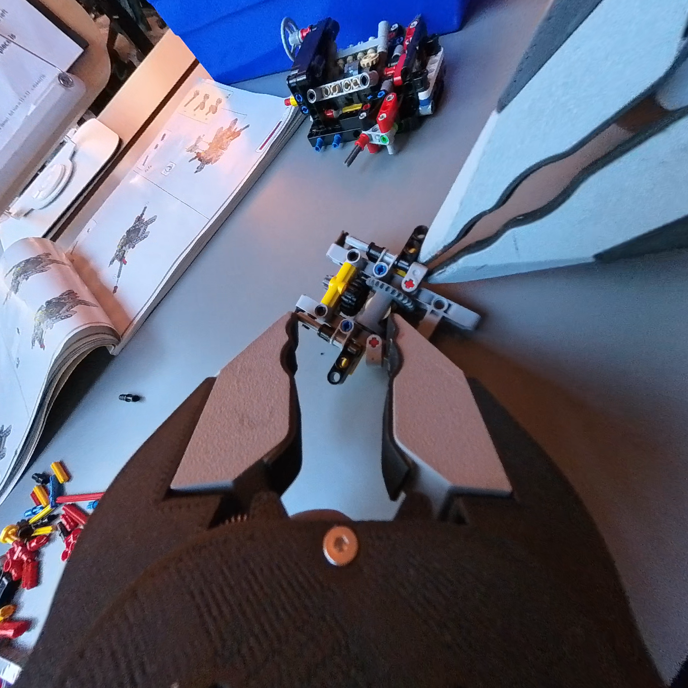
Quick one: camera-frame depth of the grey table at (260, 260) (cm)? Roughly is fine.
22
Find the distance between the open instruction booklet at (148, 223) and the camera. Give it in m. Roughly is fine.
0.28
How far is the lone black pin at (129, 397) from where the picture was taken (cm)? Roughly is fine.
21
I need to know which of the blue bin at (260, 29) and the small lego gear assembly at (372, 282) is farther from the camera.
blue bin
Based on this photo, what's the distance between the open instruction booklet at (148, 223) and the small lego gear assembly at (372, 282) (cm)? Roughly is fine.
26
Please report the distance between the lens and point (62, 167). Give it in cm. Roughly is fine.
40
